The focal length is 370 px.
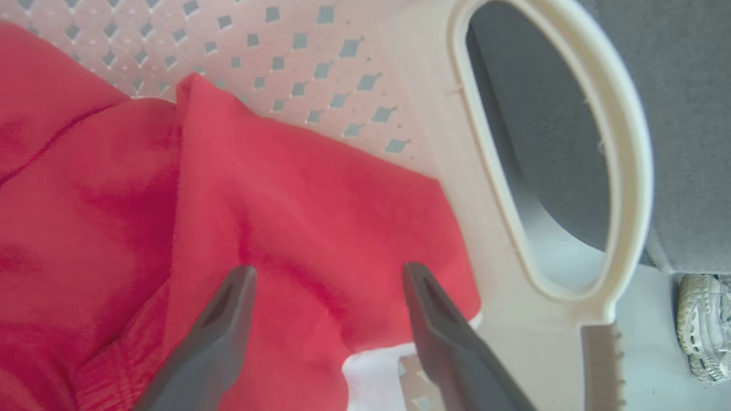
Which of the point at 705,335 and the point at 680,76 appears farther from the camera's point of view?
the point at 705,335

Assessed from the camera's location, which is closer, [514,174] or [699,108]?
[699,108]

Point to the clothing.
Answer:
(43, 223)

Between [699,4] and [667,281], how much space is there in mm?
766

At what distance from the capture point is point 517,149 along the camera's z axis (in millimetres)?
293

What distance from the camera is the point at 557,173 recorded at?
0.278m

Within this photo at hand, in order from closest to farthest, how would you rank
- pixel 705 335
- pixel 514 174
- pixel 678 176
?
pixel 678 176
pixel 514 174
pixel 705 335

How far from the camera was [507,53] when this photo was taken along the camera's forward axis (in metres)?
0.270

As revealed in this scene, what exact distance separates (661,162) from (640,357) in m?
0.700

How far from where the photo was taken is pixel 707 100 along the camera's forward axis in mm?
213

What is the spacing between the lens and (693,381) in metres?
0.762

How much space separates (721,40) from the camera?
7.94 inches

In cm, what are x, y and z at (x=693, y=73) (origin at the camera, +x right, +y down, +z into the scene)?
(18.0, -7.3, 21.3)

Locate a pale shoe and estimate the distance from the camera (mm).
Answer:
(719,328), 727 mm

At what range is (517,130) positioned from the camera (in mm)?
286

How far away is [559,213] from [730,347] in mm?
783

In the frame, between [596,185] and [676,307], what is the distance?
2.403ft

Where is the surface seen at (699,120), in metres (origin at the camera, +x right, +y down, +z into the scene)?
(0.189, -0.048, 0.218)

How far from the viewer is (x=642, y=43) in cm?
22.2
